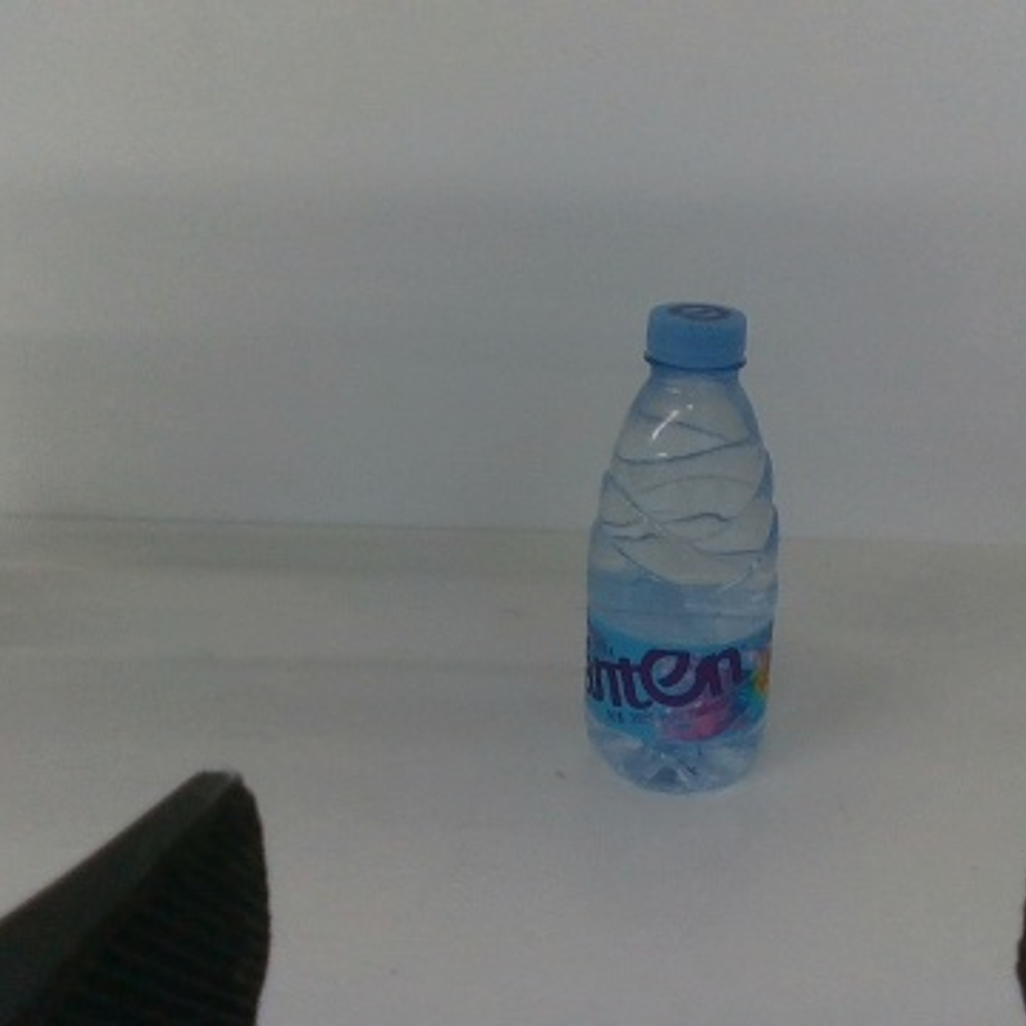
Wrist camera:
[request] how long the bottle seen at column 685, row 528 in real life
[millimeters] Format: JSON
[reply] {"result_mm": 169}
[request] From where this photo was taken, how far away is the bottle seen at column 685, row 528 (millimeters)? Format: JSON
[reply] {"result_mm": 427}
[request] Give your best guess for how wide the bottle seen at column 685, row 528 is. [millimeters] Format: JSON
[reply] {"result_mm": 64}
